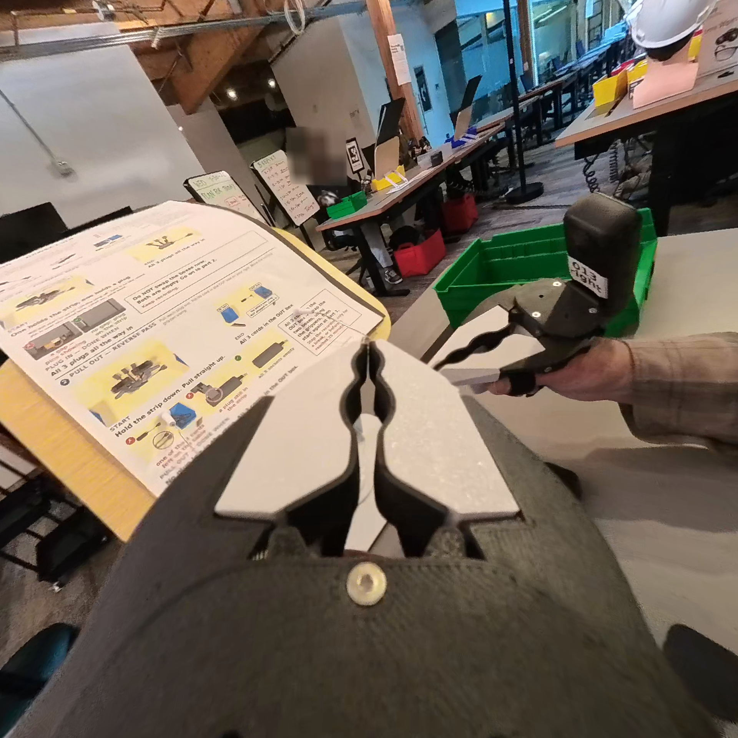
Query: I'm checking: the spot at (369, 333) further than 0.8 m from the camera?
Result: Nope.
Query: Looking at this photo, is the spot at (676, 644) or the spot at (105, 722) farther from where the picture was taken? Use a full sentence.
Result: In terms of distance to the camera, between the spot at (676, 644) and the spot at (105, 722) the larger belongs to the spot at (676, 644).
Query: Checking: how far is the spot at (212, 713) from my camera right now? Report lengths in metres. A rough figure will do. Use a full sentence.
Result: Seen from the camera, the spot at (212, 713) lies at a depth of 0.04 m.
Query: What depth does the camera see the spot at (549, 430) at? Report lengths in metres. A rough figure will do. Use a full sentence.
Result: From the look of it, the spot at (549, 430) is 0.37 m from the camera.
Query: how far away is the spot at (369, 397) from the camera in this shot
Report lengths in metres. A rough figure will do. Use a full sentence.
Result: From where the picture was taken, the spot at (369, 397) is about 0.56 m away.
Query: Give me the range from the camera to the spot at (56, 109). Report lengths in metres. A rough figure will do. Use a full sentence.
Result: Relative to the camera, the spot at (56, 109) sits at a depth of 3.05 m.
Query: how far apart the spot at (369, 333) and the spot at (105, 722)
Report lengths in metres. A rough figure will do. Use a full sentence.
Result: As the crow flies, the spot at (369, 333) to the spot at (105, 722) is 0.35 m.
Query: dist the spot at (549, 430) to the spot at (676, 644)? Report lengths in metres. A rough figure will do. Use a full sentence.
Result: The straight-line distance between the spot at (549, 430) and the spot at (676, 644) is 0.21 m.
